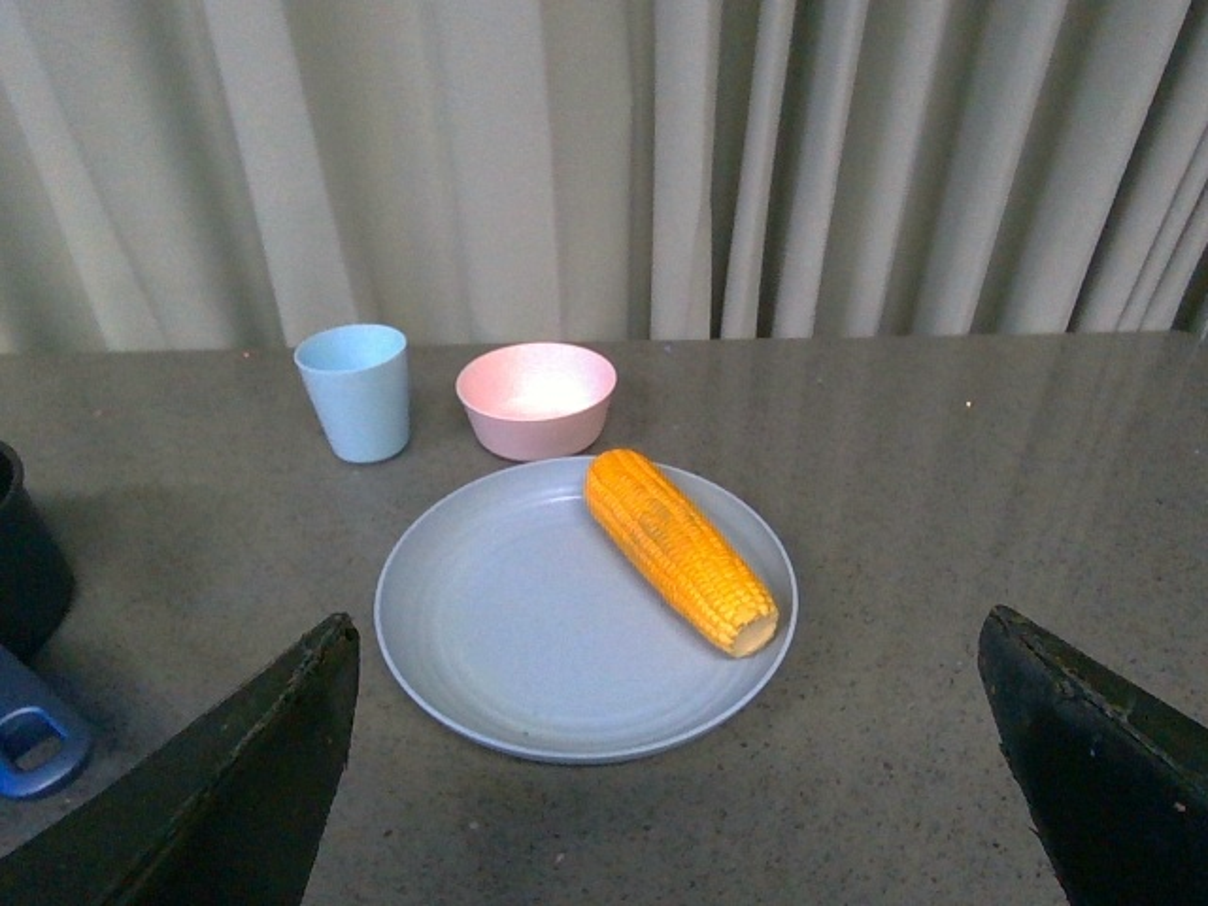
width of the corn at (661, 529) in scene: 1.8 in
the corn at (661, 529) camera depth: 16.5 in
